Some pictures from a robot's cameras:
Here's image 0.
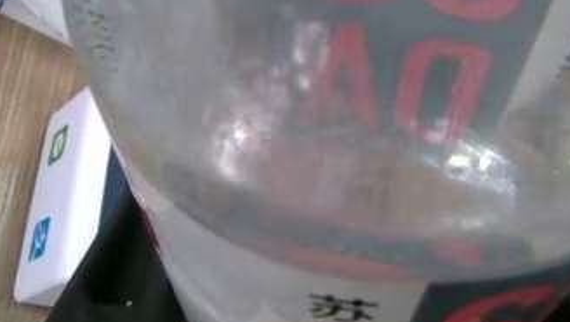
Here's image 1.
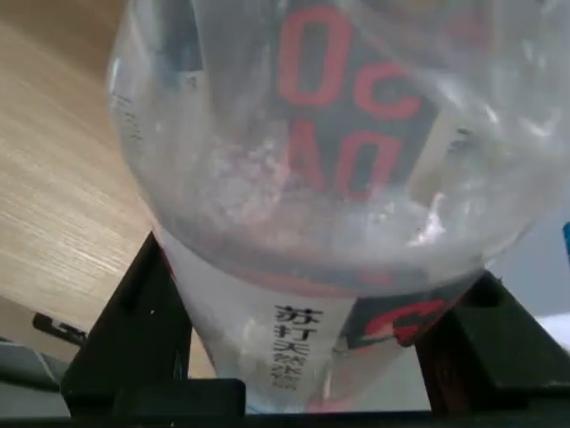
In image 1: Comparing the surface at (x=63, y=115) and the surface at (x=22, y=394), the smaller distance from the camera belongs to the surface at (x=63, y=115).
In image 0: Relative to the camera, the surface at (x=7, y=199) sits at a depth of 27 cm.
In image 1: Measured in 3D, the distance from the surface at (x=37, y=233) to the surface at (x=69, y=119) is 14 cm.
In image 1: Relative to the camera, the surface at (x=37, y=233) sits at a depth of 39 cm.
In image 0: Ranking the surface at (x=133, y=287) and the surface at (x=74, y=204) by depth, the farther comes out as the surface at (x=74, y=204).
